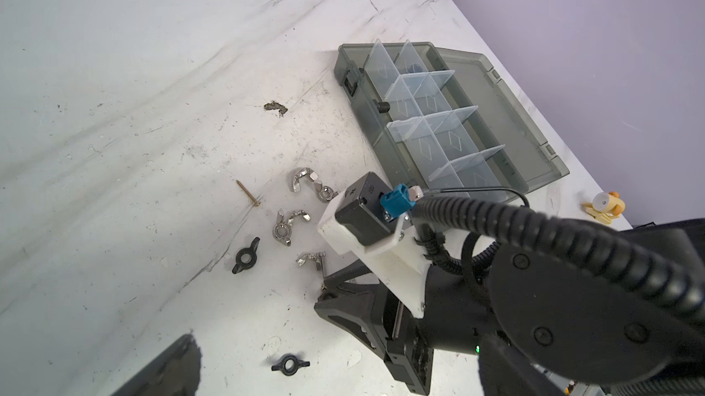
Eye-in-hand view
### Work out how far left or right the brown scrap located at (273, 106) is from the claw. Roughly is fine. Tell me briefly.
91 millimeters to the left, more or less.

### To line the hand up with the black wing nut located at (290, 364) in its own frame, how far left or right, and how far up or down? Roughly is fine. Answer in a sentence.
The gripper should go 48 millimeters to the left and 171 millimeters down.

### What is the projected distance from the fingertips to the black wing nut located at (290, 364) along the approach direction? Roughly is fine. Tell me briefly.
The black wing nut located at (290, 364) is 111 millimeters ahead.

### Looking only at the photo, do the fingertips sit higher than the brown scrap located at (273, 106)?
No.

